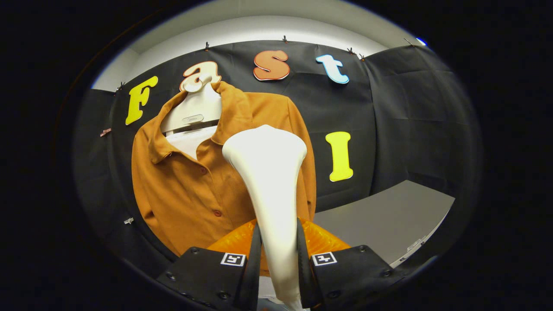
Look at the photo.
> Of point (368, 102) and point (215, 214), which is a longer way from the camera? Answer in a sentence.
Comparing how far point (368, 102) and point (215, 214) are from the camera, the farther is point (368, 102).
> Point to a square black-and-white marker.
(233, 259)
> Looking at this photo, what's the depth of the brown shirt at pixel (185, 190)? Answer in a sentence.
From the viewpoint of this photo, the brown shirt at pixel (185, 190) is 0.219 m away.
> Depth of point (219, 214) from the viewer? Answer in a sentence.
Measured from the camera, point (219, 214) is 0.232 m away.
